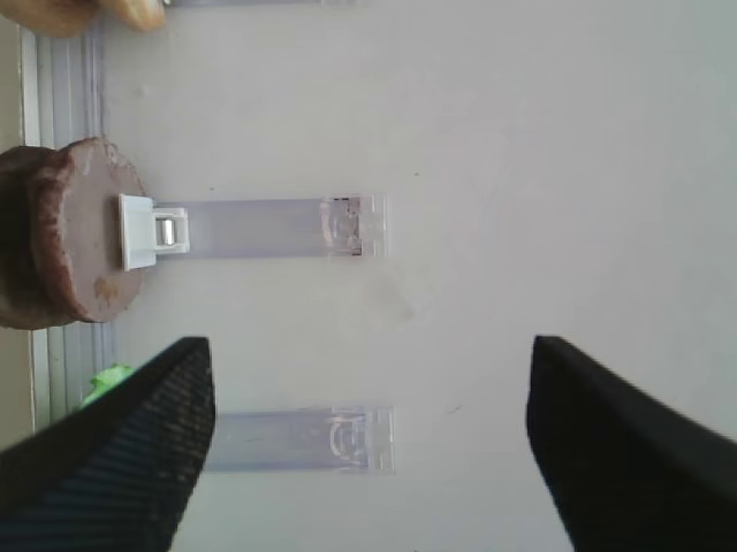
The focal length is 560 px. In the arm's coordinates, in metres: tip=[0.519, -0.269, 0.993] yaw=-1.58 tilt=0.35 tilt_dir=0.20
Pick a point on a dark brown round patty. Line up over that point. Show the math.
Dark brown round patty: pixel (73, 192)
Going straight down, the gripper lands at: (393, 289)
Error right in the picture ≈ -0.138 m
Error up in the picture ≈ 0.048 m
Picture right, in the arm's axes = (cos(yaw), sin(yaw)) = (cos(-1.58), sin(-1.58)) = (-0.009, -1.000)
Picture up, in the arm's axes = (-sin(yaw), cos(yaw)) = (1.000, -0.009)
Move = error right × picture right + error up × picture up = -0.138 × (-0.009, -1.000) + 0.048 × (1.000, -0.009) = (0.049, 0.138) m
Goal = tip + move = (0.519, -0.269) + (0.049, 0.138) = (0.568, -0.131) m
Distance to move = √(0.049² + 0.138²) = 0.146 m
Lined up before the move (within 0.02 m)? 0.146 ≥ 0.02, so no
